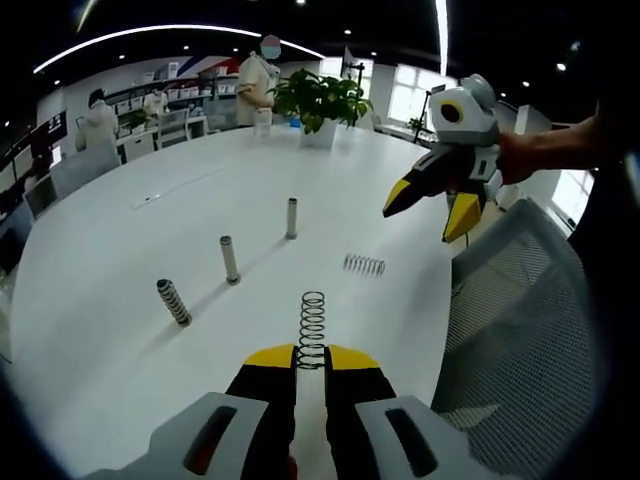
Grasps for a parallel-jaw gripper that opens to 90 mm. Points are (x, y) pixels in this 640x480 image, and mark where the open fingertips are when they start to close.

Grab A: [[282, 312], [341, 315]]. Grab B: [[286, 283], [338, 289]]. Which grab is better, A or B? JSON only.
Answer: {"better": "A", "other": "misses"}

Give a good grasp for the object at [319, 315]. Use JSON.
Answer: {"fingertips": [[280, 306], [344, 313]]}

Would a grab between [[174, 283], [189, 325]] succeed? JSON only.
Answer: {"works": true}

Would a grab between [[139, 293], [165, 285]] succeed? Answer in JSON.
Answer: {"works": false, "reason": "misses"}

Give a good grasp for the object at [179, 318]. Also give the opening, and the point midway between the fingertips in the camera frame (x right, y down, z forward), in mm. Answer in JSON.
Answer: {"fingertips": [[165, 325], [184, 286]], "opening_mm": 47, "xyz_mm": [-128, 51, 158]}

